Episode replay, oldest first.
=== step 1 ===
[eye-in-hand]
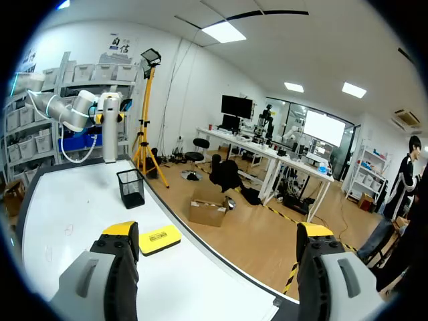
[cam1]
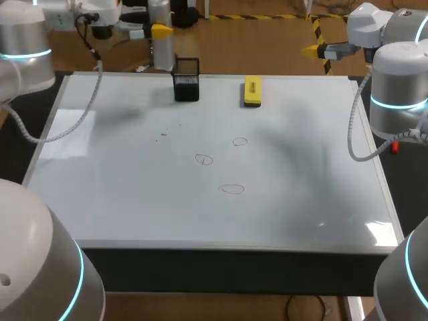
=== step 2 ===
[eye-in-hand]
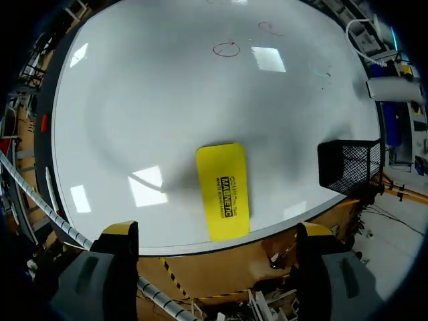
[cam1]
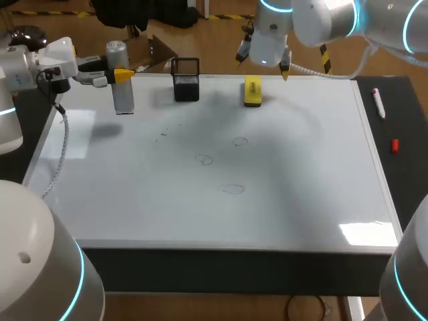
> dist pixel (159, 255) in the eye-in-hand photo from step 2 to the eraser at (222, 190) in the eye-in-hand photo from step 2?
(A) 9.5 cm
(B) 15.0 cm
B
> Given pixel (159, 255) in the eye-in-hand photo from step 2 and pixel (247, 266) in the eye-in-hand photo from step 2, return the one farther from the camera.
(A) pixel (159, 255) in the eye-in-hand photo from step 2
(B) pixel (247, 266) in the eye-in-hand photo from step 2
B
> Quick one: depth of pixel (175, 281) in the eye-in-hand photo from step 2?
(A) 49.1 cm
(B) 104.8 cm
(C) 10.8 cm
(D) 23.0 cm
B
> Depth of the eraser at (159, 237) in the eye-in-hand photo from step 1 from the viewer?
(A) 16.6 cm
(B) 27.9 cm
B
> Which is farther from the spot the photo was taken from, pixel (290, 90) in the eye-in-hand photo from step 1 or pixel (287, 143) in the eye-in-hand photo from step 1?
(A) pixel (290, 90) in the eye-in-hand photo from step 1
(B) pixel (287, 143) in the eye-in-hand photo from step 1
A
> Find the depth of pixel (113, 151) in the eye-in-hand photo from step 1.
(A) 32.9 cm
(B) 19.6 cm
A
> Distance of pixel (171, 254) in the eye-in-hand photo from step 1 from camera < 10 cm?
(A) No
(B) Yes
A
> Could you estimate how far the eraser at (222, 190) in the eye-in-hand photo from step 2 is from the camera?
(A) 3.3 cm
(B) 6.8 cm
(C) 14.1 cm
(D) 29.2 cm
C
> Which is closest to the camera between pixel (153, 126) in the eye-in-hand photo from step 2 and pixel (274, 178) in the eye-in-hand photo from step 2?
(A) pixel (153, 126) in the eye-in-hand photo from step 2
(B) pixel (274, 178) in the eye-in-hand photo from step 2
A
